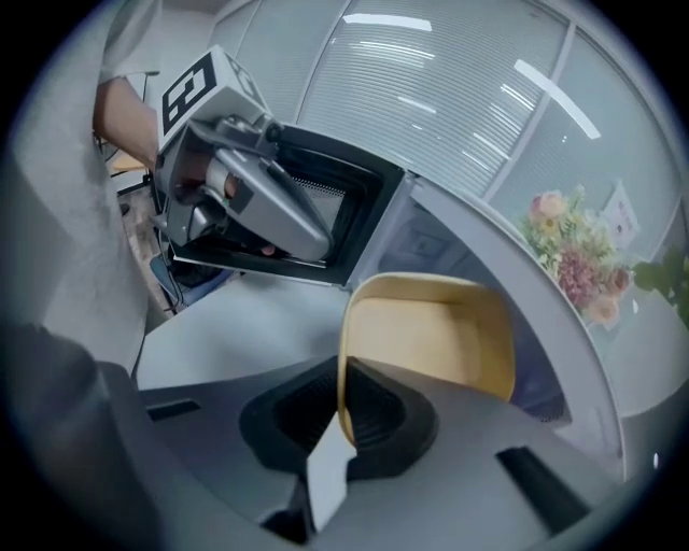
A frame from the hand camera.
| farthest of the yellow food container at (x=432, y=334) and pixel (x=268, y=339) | pixel (x=268, y=339) |
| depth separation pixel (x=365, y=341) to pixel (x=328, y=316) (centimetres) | 15 |
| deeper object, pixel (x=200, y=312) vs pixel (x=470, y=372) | pixel (x=200, y=312) |
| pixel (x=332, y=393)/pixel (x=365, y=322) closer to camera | pixel (x=332, y=393) |
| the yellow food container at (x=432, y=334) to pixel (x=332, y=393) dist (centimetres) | 11 |
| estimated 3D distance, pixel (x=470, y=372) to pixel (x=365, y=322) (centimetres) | 14 |
